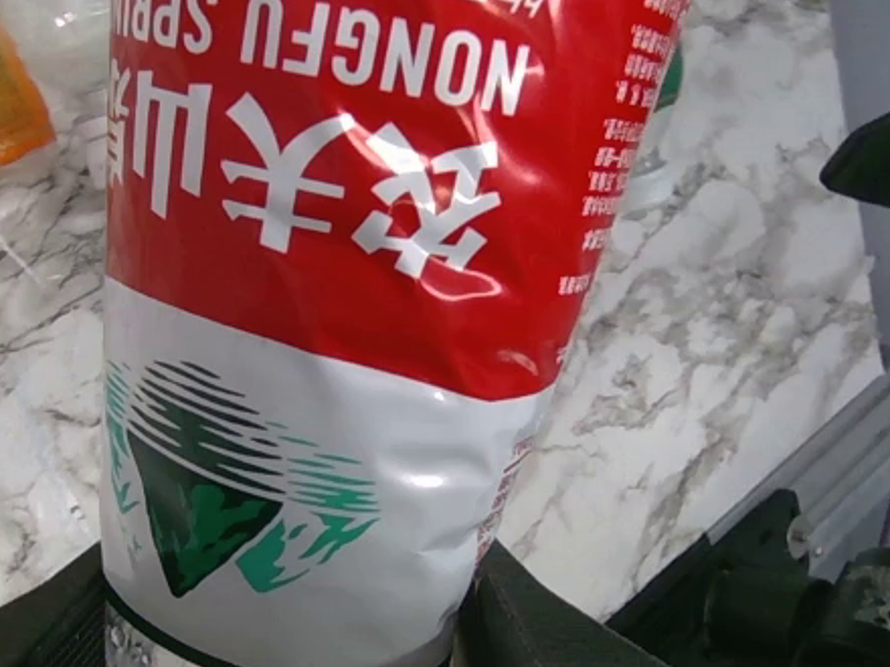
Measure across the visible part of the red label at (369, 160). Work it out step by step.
Real size ≈ 5.2 cm
Endpoints: (111, 158), (629, 164)
Size in the image = √((629 − 111)² + (164 − 158)²) = 518 px
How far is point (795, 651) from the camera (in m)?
0.50
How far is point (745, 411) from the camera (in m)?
0.57
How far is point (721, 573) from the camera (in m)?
0.55
